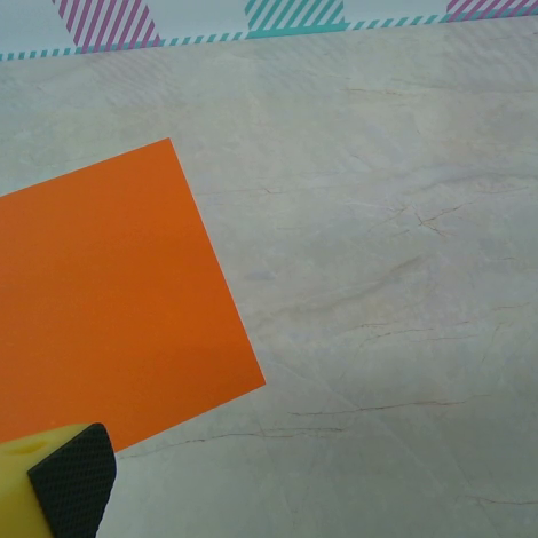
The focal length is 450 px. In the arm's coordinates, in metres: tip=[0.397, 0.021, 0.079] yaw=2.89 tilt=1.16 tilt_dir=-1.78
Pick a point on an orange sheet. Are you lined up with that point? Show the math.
Orange sheet: at (102, 315)
Spot straight below the gripper: (354, 522)
Gap right in the picture ≈ -0.115 m
Gap up in the picture ≈ 0.090 m
Picture right, in the arm's axes = (cos(yaw), sin(yaw)) = (cos(2.89), sin(2.89)) = (-0.969, 0.249)
Picture up, in the arm's axes = (-sin(yaw), cos(yaw)) = (-0.249, -0.969)
Move = gap right · picture right + gap up · picture up = -0.115 · (-0.969, 0.249) + 0.090 · (-0.249, -0.969) = (0.089, -0.116) m
Target = tip + move = (0.397, 0.021) + (0.089, -0.116) = (0.486, -0.095) m
Length of the move = √(0.089² + (-0.116)²) = 0.146 m
Lined up (within 0.02 m)? 0.146 ≥ 0.02, so no
